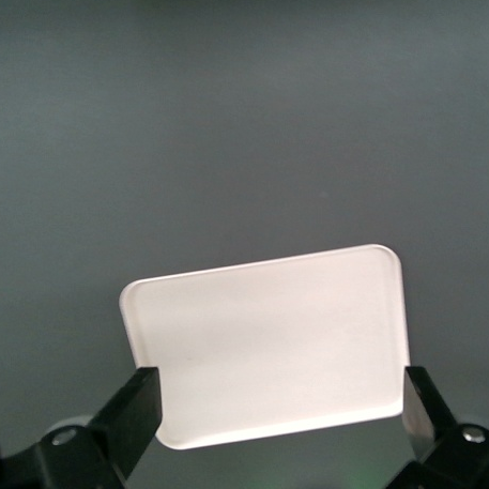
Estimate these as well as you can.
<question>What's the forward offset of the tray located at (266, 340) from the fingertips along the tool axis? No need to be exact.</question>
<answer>About 42 cm</answer>
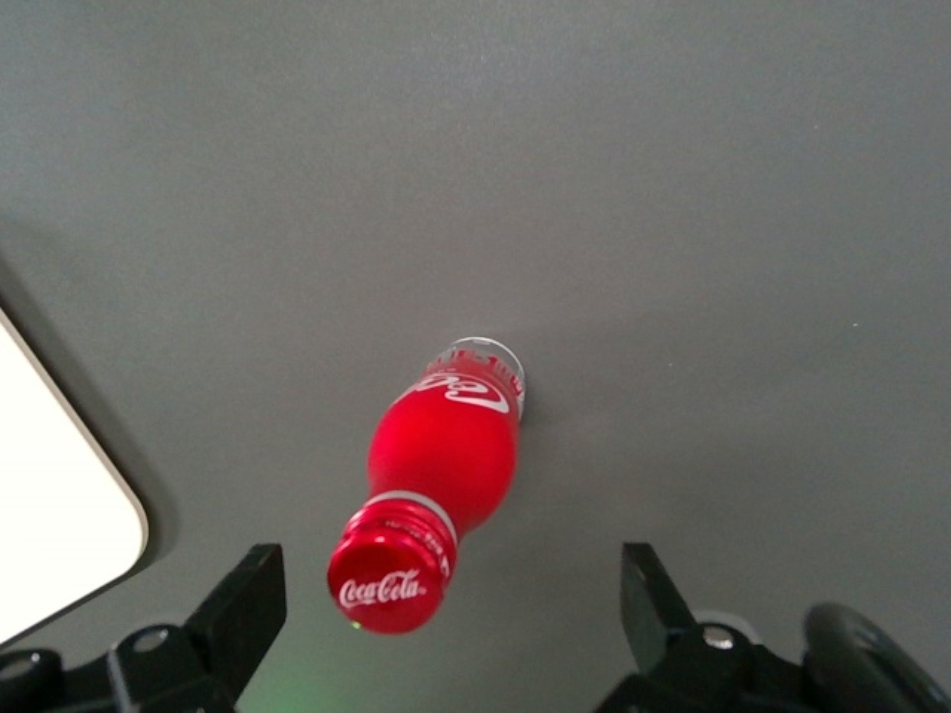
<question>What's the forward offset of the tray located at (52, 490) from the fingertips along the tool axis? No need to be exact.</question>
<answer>About 18 cm</answer>
